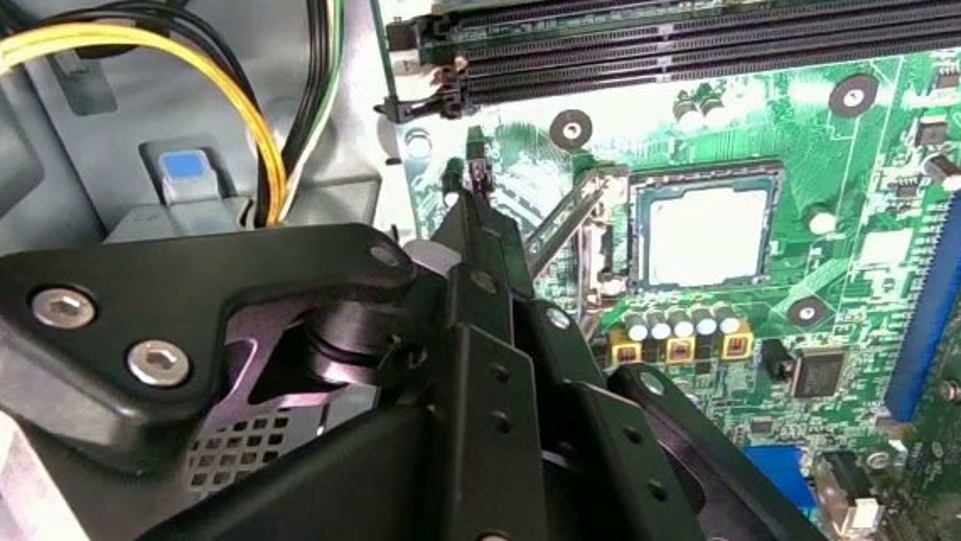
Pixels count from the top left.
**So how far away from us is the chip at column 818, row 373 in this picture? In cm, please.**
Roughly 23.5 cm.

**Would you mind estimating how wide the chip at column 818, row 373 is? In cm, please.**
I'd put it at 1.6 cm.

